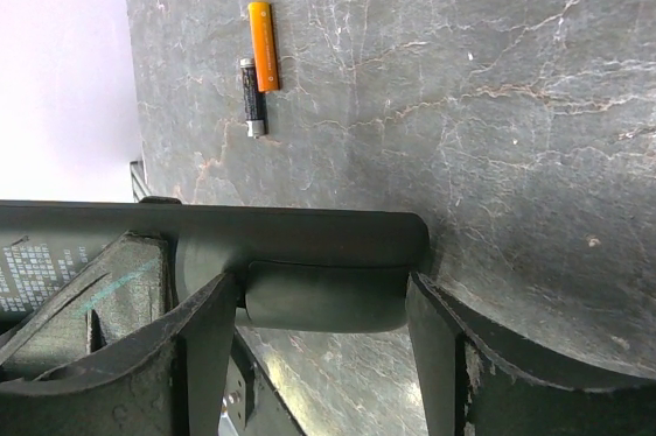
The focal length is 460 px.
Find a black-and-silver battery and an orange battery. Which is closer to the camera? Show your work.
Black-and-silver battery: at (252, 97), depth ≈ 24.8 cm
Orange battery: at (260, 16), depth ≈ 22.2 cm
Depths: 22.2 < 24.8
Closer: orange battery
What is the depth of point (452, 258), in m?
0.157
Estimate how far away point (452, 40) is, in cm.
13.9
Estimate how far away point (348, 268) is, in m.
0.148
